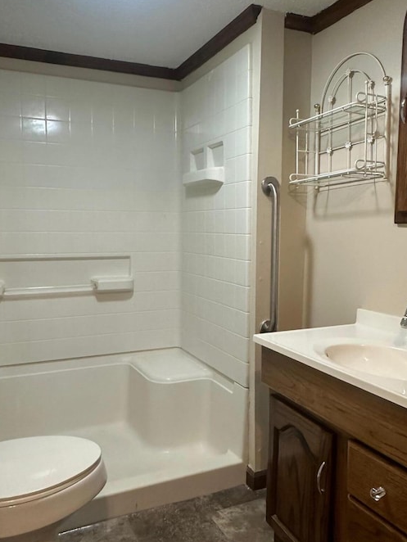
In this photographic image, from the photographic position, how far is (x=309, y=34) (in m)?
2.14

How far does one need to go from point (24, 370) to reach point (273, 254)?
1.56 meters

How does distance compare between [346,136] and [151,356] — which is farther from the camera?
[151,356]

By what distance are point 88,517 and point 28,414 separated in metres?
0.86

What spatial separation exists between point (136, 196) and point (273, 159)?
106cm

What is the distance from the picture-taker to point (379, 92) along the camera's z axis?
1761 millimetres

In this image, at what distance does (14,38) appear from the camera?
2363 millimetres

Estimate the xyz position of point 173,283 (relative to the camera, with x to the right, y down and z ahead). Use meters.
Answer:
(-0.19, 0.08, 2.98)

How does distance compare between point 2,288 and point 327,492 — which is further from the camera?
point 2,288

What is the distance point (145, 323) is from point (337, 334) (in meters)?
1.47

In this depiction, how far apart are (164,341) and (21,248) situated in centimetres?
102

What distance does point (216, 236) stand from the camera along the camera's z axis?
2.45m

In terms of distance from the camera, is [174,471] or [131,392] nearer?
[174,471]

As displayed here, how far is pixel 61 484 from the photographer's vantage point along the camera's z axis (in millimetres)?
1390

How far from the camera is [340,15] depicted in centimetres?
195

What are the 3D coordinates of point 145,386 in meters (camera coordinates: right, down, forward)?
(-0.32, 0.63, 2.57)

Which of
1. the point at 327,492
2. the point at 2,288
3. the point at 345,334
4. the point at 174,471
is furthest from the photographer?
the point at 2,288

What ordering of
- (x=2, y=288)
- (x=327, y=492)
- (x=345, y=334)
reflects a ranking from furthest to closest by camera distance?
(x=2, y=288)
(x=345, y=334)
(x=327, y=492)

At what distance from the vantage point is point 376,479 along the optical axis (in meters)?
1.21

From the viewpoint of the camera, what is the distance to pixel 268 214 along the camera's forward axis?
2.11 metres

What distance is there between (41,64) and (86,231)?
93 cm

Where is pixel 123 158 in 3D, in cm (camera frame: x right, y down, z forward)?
(-48, -67, 281)

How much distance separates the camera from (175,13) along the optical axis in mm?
2042
